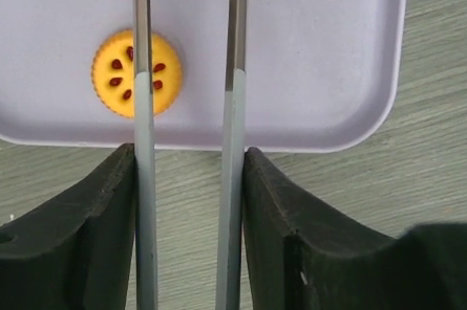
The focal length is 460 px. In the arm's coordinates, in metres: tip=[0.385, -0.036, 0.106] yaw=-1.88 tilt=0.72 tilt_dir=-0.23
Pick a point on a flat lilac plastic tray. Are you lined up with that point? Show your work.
Flat lilac plastic tray: at (303, 1)
Where the gripper would land if it went straight down: (202, 107)
Offset right in the picture ≈ 0.050 m
Offset up in the picture ≈ 0.054 m
Picture right, in the arm's axes = (cos(yaw), sin(yaw)) = (cos(-1.88), sin(-1.88)) = (-0.304, -0.953)
Picture up, in the arm's axes = (-sin(yaw), cos(yaw)) = (0.953, -0.304)
Move = offset right × picture right + offset up × picture up = 0.050 × (-0.304, -0.953) + 0.054 × (0.953, -0.304) = (0.036, -0.064) m
Goal = tip + move = (0.385, -0.036) + (0.036, -0.064) = (0.421, -0.100) m
Distance to move = √(0.036² + (-0.064)²) = 0.073 m
Lined up (within 0.02 m)? 0.073 ≥ 0.02, so no
